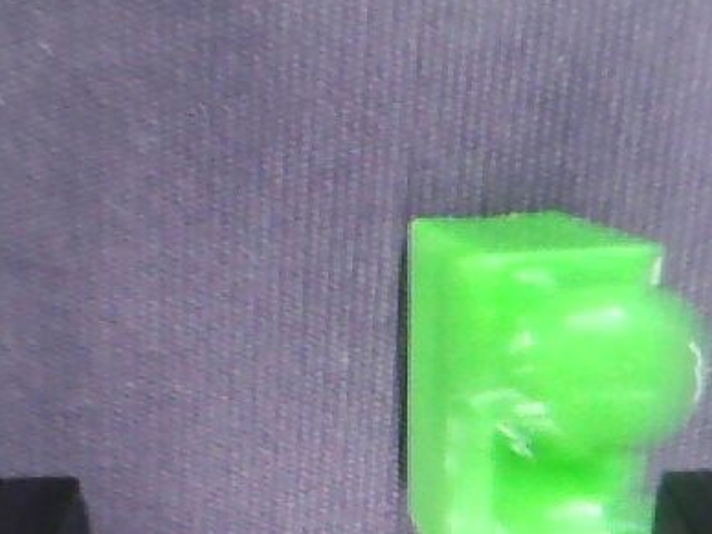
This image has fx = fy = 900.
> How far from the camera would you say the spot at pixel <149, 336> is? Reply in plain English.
I'd say 193 mm.
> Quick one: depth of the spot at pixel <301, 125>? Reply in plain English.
It's 183 mm away.
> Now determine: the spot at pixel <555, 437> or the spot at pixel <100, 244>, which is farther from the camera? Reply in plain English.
The spot at pixel <100, 244>, I'd say.
